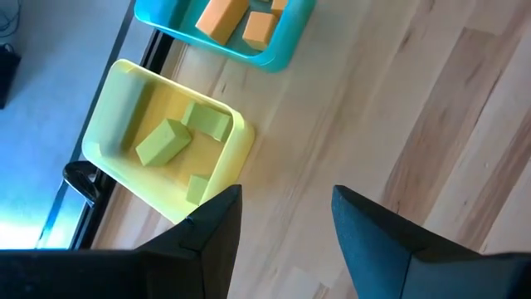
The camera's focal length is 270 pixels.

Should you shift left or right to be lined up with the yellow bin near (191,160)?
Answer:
Left
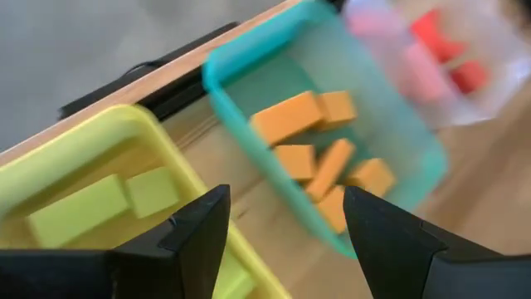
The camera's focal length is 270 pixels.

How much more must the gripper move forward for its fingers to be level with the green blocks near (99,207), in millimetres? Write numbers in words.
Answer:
Seventy-nine millimetres
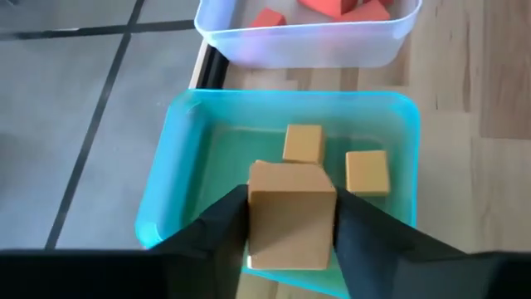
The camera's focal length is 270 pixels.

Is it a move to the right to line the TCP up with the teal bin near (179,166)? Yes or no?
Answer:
No
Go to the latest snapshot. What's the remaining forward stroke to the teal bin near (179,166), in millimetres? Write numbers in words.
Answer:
One hundred nineteen millimetres
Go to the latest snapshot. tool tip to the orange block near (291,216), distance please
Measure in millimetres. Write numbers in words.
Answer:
Nineteen millimetres
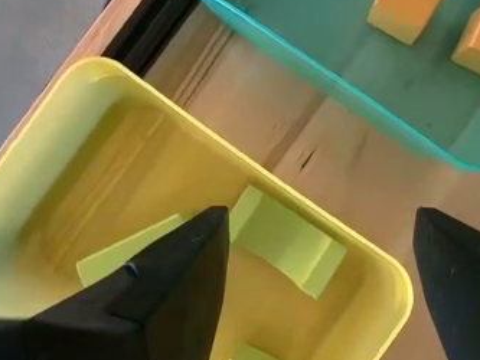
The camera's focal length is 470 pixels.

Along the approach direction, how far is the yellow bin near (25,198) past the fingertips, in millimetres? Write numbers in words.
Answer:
One hundred twenty-one millimetres
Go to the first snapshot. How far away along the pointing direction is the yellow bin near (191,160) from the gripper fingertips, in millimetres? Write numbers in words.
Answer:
Two hundred seventeen millimetres
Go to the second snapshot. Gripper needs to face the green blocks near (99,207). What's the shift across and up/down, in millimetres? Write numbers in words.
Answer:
Left one hundred thirty-eight millimetres and down fifty-three millimetres
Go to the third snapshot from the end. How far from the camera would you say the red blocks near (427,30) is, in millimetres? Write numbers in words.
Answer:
Three hundred eight millimetres
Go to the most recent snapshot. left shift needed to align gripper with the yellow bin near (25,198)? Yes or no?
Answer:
Yes
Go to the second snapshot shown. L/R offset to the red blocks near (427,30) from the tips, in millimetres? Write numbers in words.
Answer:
Right one hundred seventy-five millimetres
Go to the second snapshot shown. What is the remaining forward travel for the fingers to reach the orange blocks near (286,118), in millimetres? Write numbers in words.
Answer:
One hundred thirty-one millimetres
